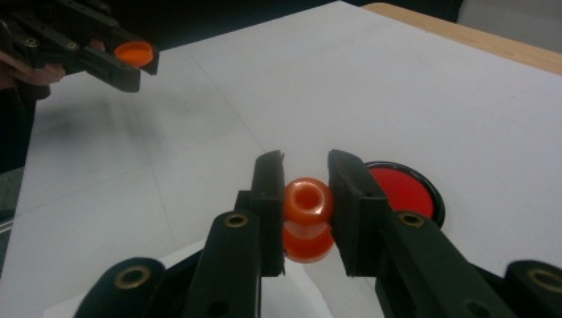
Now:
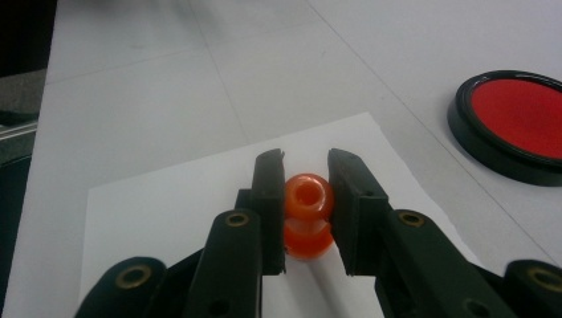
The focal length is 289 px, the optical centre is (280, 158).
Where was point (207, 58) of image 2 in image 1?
[150, 174]
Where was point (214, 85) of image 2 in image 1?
[153, 199]
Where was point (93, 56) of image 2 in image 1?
[57, 183]
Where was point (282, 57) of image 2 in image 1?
[210, 165]
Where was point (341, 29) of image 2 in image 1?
[258, 133]
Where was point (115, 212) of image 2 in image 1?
out of view
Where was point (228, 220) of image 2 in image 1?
on the gripper
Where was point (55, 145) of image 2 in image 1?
[18, 272]
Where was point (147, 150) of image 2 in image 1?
[96, 266]
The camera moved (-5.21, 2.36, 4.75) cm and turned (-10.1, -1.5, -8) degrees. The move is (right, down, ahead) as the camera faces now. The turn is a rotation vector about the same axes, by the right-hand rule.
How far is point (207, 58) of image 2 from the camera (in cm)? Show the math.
Same point in image 1: (150, 174)
Lens distortion: small
Corrected for the turn = (150, 174) rotated by (10.1, 1.5, 8) degrees = (160, 105)
Disparity in x = 160 - 207 = -47 px
Pixels from centre = 160 - 280 = -120 px
Depth = (focal length · move right - pixels from centre · move ahead) / disparity = (289 · (-5.21) - (-120) · 4.75) / (-47) = (-1505.69 - (-570)) / (-47) = -935.69 / (-47) = 19.9 cm
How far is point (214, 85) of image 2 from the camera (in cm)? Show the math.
Same point in image 1: (153, 199)
Lens distortion: small
Corrected for the turn = (153, 199) rotated by (10.1, 1.5, 8) degrees = (162, 131)
Disparity in x = 162 - 214 = -52 px
Pixels from centre = 162 - 280 = -118 px
Depth = (focal length · move right - pixels from centre · move ahead) / disparity = (289 · (-5.21) - (-118) · 4.75) / (-52) = (-1505.69 - (-560.5)) / (-52) = -945.19 / (-52) = 18.2 cm
